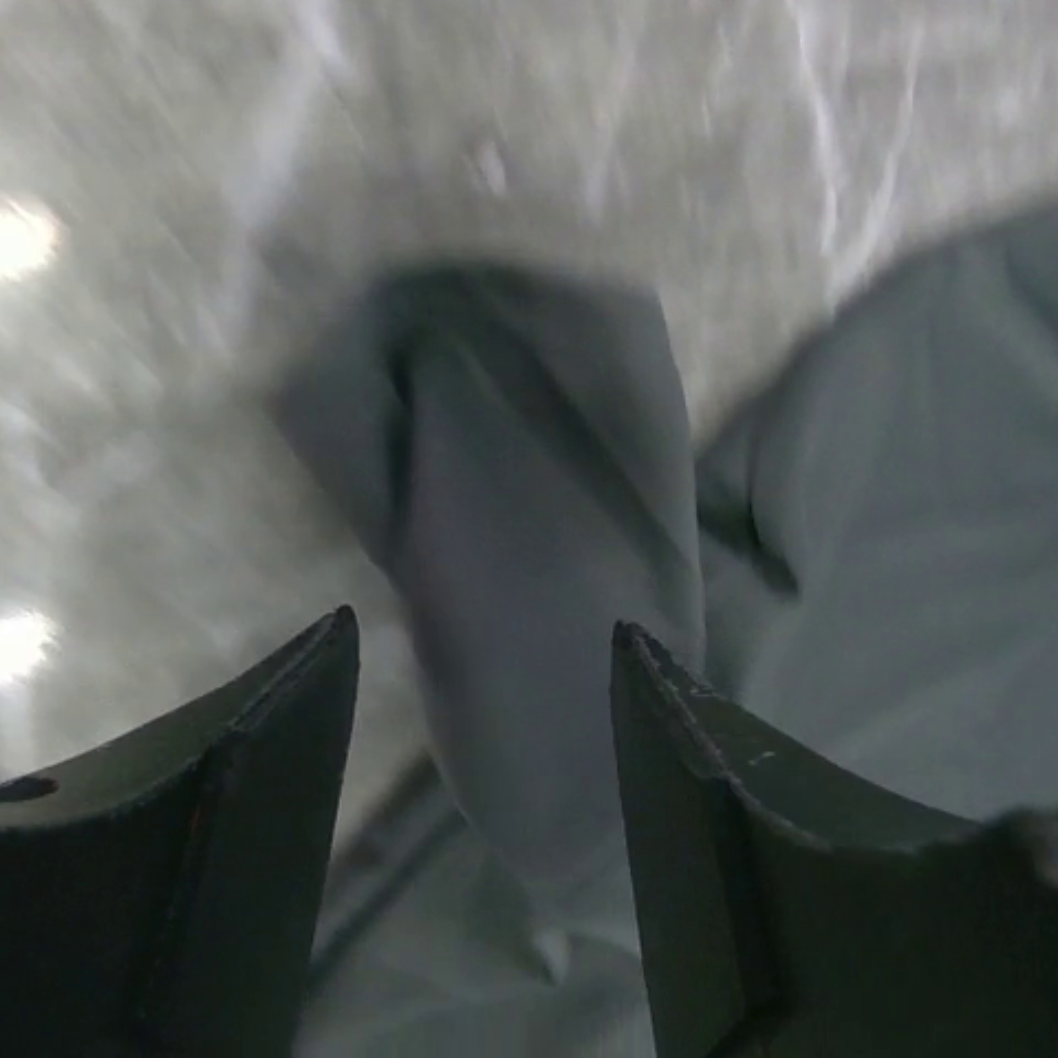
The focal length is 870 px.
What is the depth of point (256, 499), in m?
0.192
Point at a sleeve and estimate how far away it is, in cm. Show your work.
Pixel: (532, 530)
Endpoints: (407, 623), (695, 490)
Size in pixels = √((695 − 407)² + (623 − 490)²) = 317 px
Actual size ≈ 8.1 cm
Distance = focal length × actual size / size in pixels = 870 × 8.1 / 317 = 22.2 cm
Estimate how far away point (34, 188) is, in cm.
16.0
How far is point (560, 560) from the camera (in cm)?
21.7
